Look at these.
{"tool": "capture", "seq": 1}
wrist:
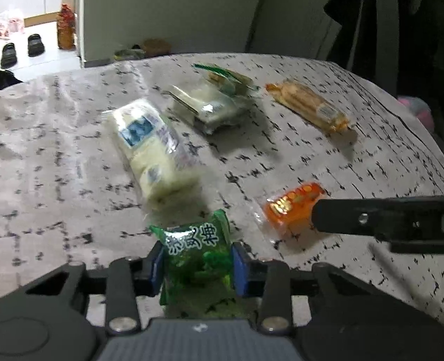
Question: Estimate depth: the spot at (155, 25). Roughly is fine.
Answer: 43 inches

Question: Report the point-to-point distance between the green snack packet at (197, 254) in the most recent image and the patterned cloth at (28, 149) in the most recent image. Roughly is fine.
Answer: 7 inches

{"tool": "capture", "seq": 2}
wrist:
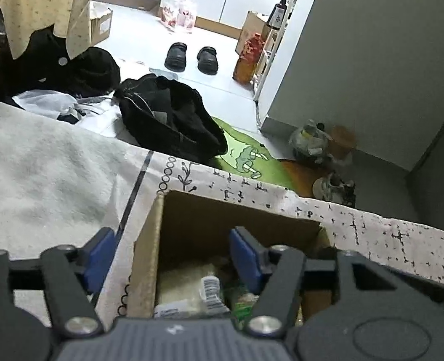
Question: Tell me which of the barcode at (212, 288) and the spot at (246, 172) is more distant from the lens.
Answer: the spot at (246, 172)

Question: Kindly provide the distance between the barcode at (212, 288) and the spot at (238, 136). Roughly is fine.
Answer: 45 inches

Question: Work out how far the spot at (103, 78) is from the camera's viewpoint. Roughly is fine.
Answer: 46 inches

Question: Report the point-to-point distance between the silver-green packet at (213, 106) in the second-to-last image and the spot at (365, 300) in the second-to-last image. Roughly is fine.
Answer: 8 inches

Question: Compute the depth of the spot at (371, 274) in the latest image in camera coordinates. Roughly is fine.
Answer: 3 inches

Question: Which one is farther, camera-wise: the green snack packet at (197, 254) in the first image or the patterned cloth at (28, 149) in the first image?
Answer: the patterned cloth

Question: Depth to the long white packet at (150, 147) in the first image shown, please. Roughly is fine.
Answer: 7 inches

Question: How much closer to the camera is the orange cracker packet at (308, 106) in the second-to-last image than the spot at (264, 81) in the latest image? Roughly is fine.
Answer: 49 inches

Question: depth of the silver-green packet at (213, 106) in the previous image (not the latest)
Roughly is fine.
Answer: 9 inches

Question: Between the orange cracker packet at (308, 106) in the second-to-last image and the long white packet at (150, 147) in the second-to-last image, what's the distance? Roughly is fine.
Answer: 8 inches

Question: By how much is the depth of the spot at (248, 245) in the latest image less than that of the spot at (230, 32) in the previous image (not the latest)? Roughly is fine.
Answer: 46 inches

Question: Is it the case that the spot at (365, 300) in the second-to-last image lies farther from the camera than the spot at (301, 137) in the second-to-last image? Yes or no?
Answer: no

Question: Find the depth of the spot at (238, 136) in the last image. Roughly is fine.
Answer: 52 inches

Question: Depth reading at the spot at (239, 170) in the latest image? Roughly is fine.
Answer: 46 inches

